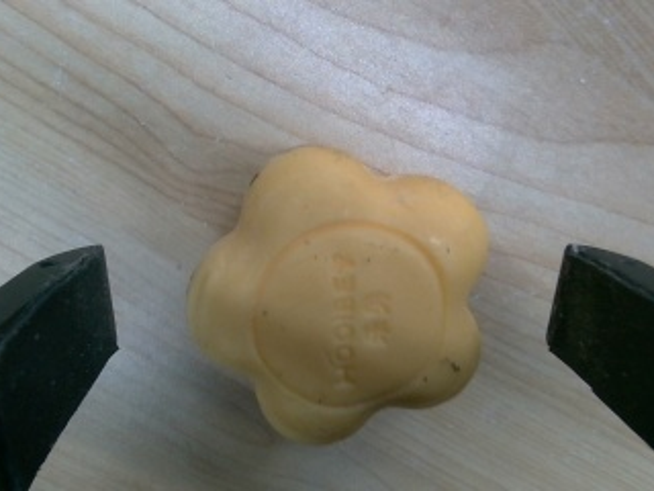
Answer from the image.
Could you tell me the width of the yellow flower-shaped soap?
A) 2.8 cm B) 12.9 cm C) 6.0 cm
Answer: C)
